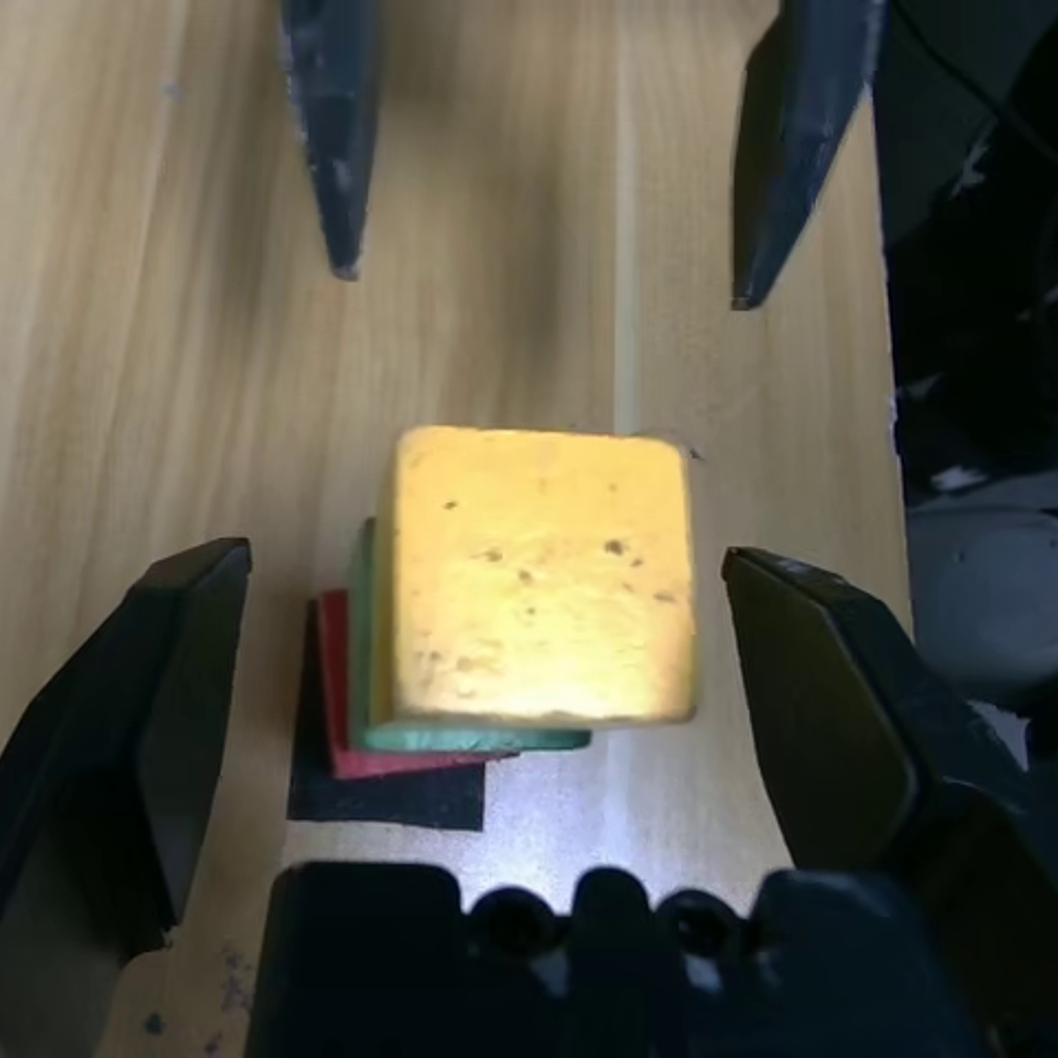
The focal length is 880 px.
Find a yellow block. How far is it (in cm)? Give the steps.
Location: (532, 563)
Opposite edges: (377, 574), (692, 584)
Span in pixels = sqrt((692 - 377)^2 + (584 - 574)^2) = 315 px
Physical span: about 3.8 cm
Depth = focal length * physical span / span in pixels = 880 * 3.8 / 315 = 10.6 cm
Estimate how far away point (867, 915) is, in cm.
6.4
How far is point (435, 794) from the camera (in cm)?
22.2
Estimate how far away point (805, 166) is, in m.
0.148
